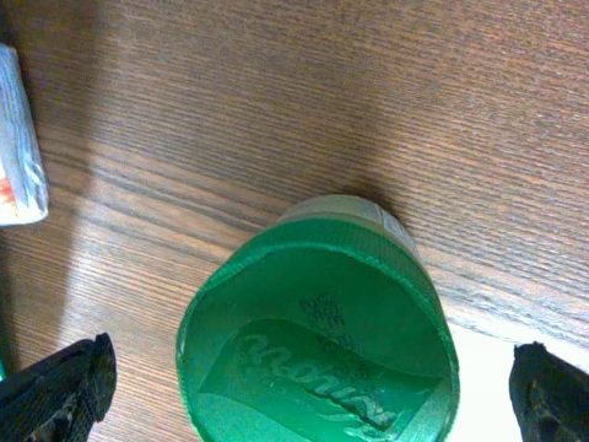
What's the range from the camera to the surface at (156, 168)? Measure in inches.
That's 7.0 in.
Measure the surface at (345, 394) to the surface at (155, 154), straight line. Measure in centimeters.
approx 13.3 cm
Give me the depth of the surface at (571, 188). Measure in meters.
It's 0.150 m away.
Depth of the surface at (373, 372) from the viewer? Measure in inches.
That's 3.6 in.
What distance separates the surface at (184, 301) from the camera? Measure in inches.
About 7.4 in.
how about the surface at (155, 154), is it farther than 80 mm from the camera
Yes
